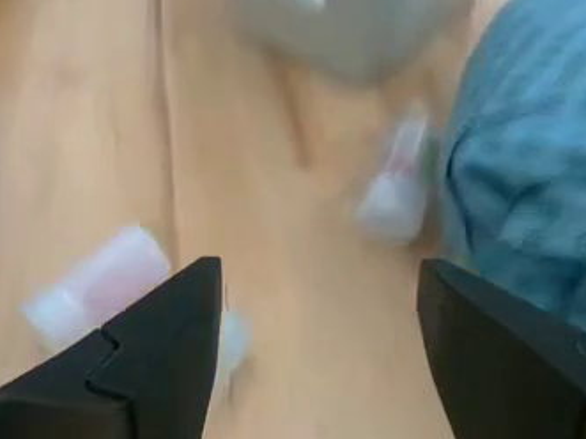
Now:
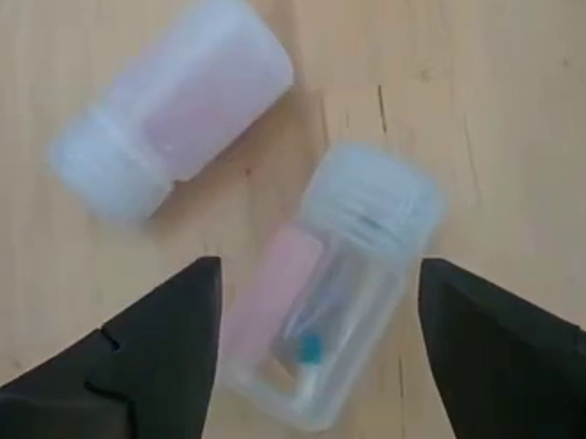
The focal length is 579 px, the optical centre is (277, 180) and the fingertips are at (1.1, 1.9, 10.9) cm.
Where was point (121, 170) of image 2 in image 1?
[66, 317]
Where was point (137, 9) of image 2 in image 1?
[84, 244]
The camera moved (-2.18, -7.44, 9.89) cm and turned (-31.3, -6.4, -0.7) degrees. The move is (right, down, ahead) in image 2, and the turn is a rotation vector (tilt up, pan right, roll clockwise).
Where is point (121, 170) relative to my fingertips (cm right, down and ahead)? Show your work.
Match in image 1: (66, 317)
Lens distortion: small
With the camera's turn undone = (66, 317) rotated by (31.3, 6.4, 0.7) degrees = (134, -10)
Shift in y = -10 - 170 = -180 px
Pixels from centre = -10 - 180 = -190 px
Depth = (focal length * move down - pixels from centre * move ahead) / shift = (579 * (-7.44) - (-190) * 9.89) / (-180) = (-4307.76 - (-1879.1)) / (-180) = -2428.66 / (-180) = 13.5 cm
Right of the camera = (x - centre x) * depth / focal length = (121 - 277) * 13.5 / 579 = -3.6 cm
Down from the camera = (y - centre y) * depth / focal length = (170 - 180) * 13.5 / 579 = -0.2 cm
From the fingertips = (right, down, depth) - fingertips = (-3.6, -0.2, 13.5) - (1.1, 1.9, 10.9) = (-4.7, -2.1, 2.6) cm
Between the fingers? no
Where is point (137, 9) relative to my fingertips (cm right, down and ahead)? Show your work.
Match in image 1: (84, 244)
Lens distortion: small
With the camera's turn undone = (84, 244) rotated by (31.3, 6.4, 0.7) degrees = (141, -89)
Shift in y = -89 - 9 = -98 px
Pixels from centre = -89 - 180 = -269 px
Depth = (focal length * move down - pixels from centre * move ahead) / shift = (579 * (-7.44) - (-269) * 9.89) / (-98) = (-4307.76 - (-2660.41)) / (-98) = -1647.35 / (-98) = 16.8 cm
Right of the camera = (x - centre x) * depth / focal length = (137 - 277) * 16.8 / 579 = -4.1 cm
Down from the camera = (y - centre y) * depth / focal length = (9 - 180) * 16.8 / 579 = -5.0 cm
From the fingertips = (right, down, depth) - fingertips = (-4.1, -5.0, 16.8) - (1.1, 1.9, 10.9) = (-5.2, -6.9, 5.9) cm
Between the fingers? no
